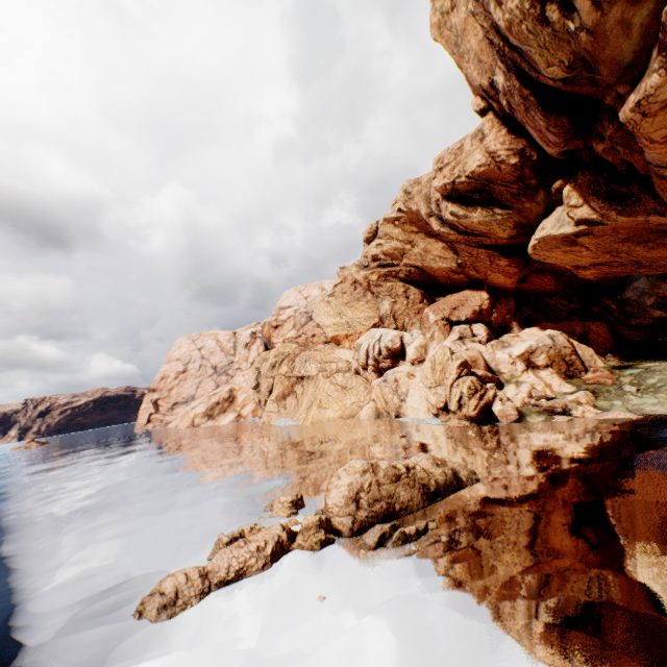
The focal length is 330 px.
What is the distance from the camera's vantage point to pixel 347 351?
6594 cm

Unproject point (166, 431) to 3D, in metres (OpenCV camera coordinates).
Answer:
(-37.37, 22.00, 74.50)

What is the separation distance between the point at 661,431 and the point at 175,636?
2993 cm

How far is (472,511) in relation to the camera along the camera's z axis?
606 inches

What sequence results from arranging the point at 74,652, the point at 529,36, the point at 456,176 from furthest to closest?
the point at 456,176 > the point at 529,36 > the point at 74,652

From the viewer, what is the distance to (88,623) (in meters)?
11.4

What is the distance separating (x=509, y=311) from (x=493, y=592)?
150 ft

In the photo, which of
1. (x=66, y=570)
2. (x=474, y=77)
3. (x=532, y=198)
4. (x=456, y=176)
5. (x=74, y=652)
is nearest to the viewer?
(x=74, y=652)

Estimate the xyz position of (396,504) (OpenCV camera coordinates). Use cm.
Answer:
(302, 822, 1599)

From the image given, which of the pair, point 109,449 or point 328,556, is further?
point 109,449

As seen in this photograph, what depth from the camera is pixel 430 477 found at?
17.2m

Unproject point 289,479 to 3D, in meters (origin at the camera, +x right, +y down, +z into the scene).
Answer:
(-3.26, 10.78, 24.56)

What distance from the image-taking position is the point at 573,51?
1744 centimetres

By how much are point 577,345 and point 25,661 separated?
49441mm

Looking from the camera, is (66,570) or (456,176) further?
(456,176)

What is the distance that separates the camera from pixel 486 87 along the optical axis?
28953 mm

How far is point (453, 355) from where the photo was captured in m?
35.3

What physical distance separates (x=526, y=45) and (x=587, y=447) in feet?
79.2

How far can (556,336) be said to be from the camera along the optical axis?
3856cm

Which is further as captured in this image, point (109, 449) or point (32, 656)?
point (109, 449)

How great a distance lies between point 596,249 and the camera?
31750 mm

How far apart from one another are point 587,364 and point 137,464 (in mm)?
54471

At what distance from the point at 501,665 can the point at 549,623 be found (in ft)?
6.40
